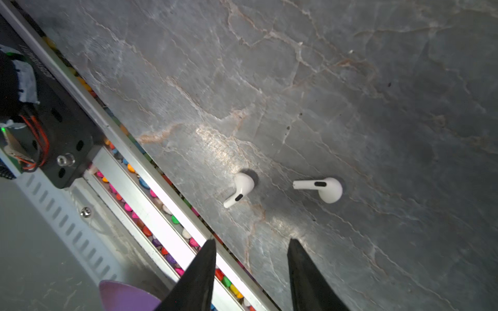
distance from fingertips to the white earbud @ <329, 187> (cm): 6
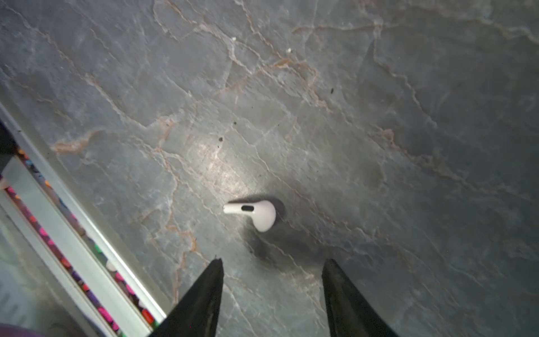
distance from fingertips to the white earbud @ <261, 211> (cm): 3
